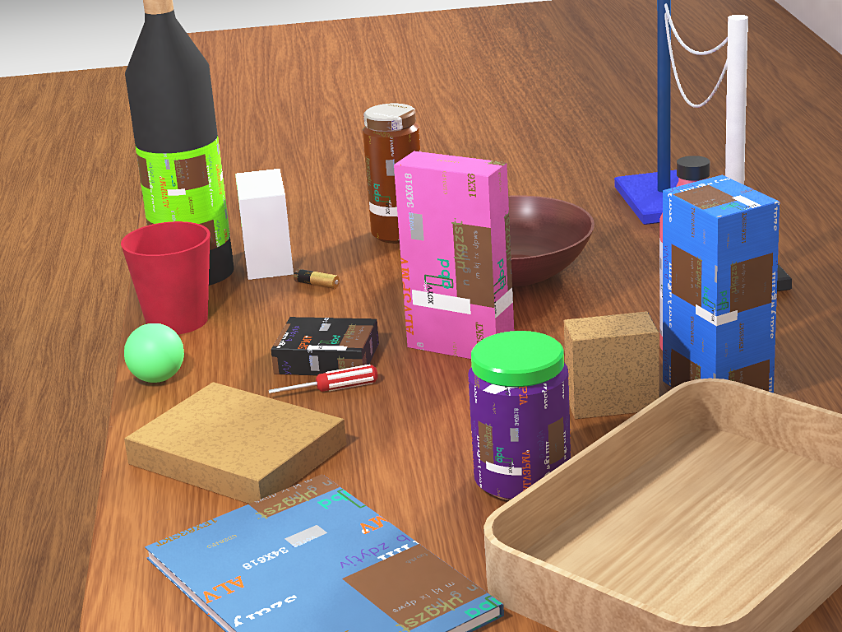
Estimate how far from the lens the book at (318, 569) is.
1.24 meters

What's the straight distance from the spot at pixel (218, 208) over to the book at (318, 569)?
0.61 meters

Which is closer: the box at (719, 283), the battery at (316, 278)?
the box

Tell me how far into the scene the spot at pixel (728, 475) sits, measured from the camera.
1.34 meters

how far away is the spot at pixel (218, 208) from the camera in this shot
1.75 meters

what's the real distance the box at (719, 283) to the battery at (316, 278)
0.51 meters

